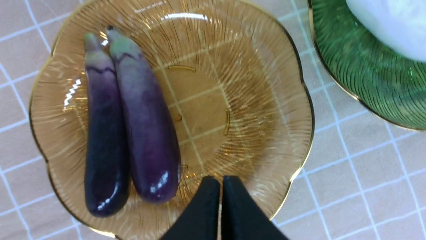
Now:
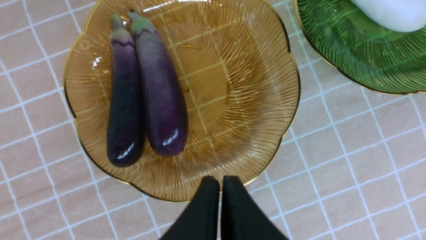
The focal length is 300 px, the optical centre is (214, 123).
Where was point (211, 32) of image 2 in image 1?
[207, 50]
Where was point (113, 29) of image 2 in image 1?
[89, 51]
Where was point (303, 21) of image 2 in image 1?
[318, 39]
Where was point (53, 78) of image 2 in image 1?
[20, 107]
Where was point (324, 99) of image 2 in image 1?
[340, 128]
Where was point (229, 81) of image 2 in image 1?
[229, 108]
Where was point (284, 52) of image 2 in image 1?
[294, 79]
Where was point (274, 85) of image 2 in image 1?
[282, 115]
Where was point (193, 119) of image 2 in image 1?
[187, 153]
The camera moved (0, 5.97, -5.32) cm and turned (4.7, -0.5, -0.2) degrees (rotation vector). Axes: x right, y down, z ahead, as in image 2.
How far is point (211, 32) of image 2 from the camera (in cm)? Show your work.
In image 1: (207, 50)
Lens distortion: small
Without the rotation = (207, 50) rotated by (-4.7, 0.5, 0.2) degrees = (210, 76)
Disparity in y = 76 − 32 = 44 px
Pixels from centre = 76 − 123 = -47 px
Depth = (focal length × move down − pixels from centre × move ahead) / disparity = (300 × 5.97 − (-47) × (-5.32)) / 44 = (1791 − 250.04) / 44 = 1540.96 / 44 = 35.0 cm
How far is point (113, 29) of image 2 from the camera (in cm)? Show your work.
In image 1: (89, 51)
Lens distortion: small
Without the rotation = (89, 51) rotated by (-4.7, 0.5, 0.2) degrees = (94, 76)
Disparity in y = 76 − 29 = 47 px
Pixels from centre = 76 − 123 = -47 px
Depth = (focal length × move down − pixels from centre × move ahead) / disparity = (300 × 5.97 − (-47) × (-5.32)) / 47 = (1791 − 250.04) / 47 = 1540.96 / 47 = 32.8 cm
